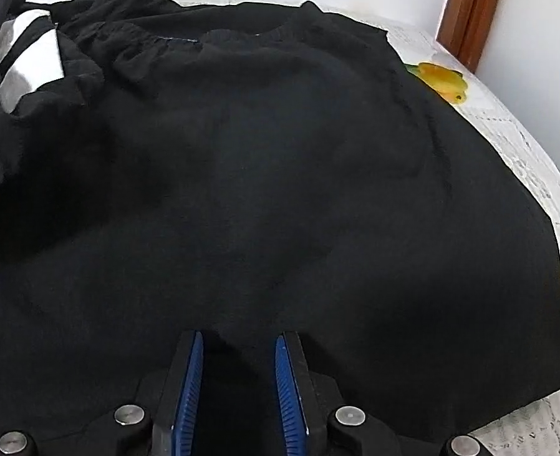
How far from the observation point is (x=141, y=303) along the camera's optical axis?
118 millimetres

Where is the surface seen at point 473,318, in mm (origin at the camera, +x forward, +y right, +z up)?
(135, 77, -34)

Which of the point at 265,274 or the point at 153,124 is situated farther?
the point at 153,124

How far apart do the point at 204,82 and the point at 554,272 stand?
20.6 cm

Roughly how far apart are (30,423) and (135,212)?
85 mm

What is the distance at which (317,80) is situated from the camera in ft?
0.666

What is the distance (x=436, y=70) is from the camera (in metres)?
0.335

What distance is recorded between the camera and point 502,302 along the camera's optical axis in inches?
5.53

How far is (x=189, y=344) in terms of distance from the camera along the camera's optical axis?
102 millimetres

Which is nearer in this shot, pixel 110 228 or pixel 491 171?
pixel 110 228

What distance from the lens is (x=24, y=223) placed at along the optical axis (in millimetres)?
121

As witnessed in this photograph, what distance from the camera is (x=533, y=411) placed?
0.122 m

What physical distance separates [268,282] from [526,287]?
0.116 m

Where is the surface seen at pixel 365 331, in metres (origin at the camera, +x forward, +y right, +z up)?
(0.126, 0.029, -0.035)

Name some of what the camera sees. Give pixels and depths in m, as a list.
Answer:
- large black garment (204, 207): 0.146 m

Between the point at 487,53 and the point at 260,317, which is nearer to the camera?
the point at 260,317

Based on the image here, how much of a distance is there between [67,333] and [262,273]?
6.9 centimetres

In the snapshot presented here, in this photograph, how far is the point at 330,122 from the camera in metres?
0.185
